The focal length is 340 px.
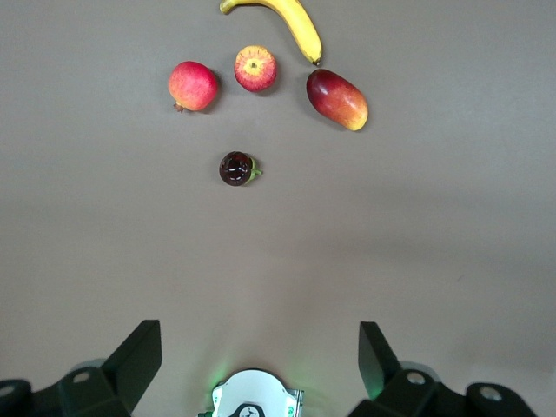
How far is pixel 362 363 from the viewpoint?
142 mm

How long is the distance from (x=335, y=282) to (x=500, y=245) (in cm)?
32.6

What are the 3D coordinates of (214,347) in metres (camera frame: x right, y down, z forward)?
(-0.147, 0.298, 0.741)

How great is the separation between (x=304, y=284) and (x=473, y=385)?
59.9 cm

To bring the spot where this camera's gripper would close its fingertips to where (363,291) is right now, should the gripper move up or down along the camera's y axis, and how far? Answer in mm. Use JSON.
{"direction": "down", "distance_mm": 100}

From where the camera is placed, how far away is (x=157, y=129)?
0.633 m

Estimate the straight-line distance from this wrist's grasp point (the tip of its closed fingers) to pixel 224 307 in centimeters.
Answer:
57.9

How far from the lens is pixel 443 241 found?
65.1 cm

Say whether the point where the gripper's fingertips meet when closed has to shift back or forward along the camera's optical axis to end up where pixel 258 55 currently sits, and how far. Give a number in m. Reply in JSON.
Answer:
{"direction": "forward", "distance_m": 0.367}

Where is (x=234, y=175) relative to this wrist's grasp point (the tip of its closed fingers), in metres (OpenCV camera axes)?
(-0.072, -0.128, 0.430)

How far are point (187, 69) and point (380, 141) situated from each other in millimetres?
355

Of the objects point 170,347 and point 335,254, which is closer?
point 335,254

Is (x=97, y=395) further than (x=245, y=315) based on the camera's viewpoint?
No

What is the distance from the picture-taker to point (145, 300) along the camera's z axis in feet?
2.369

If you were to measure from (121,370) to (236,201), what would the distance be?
0.548 meters

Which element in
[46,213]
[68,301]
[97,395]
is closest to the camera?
[97,395]

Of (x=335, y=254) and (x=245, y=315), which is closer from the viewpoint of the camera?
(x=335, y=254)

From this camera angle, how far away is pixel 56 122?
25.19 inches

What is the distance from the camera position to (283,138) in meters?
0.623

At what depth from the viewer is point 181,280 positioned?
70.5 centimetres

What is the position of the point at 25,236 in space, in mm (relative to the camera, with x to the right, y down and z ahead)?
(-536, 51, 701)

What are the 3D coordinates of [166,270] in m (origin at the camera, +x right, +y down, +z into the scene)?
(-0.239, 0.122, 0.702)

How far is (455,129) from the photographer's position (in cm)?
59.9

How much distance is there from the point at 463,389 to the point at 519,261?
1.014 feet

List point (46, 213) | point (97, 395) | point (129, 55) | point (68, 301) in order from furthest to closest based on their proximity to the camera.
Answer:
point (68, 301), point (46, 213), point (129, 55), point (97, 395)

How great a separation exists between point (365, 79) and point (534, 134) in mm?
317

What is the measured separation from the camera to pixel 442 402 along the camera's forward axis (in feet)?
0.326
